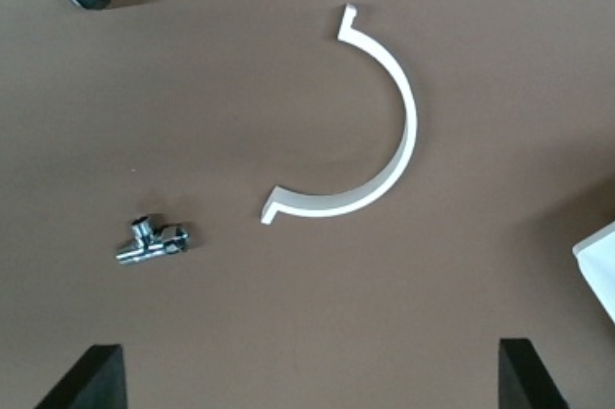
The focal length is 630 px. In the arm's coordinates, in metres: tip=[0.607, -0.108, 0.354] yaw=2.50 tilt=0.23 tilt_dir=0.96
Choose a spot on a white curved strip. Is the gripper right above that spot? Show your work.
White curved strip: at (283, 199)
Going straight down, the gripper lands at: (339, 53)
Error right in the image: about -0.050 m
Error up in the image: about -0.121 m
Image right, in the arm's axes = (cos(yaw), sin(yaw)) = (cos(2.50), sin(2.50)) = (-0.801, 0.598)
Image up, in the arm's axes = (-sin(yaw), cos(yaw)) = (-0.598, -0.801)
Move = error right * image right + error up * image up = -0.050 * (-0.801, 0.598) + (-0.121) * (-0.598, -0.801) = (0.112, 0.067) m
Target = tip + move = (0.607, -0.108) + (0.112, 0.067) = (0.719, -0.041) m
Length of the move = sqrt(0.112^2 + 0.067^2) = 0.131 m
Lined up (within 0.02 m)? 0.131 >= 0.02, so no
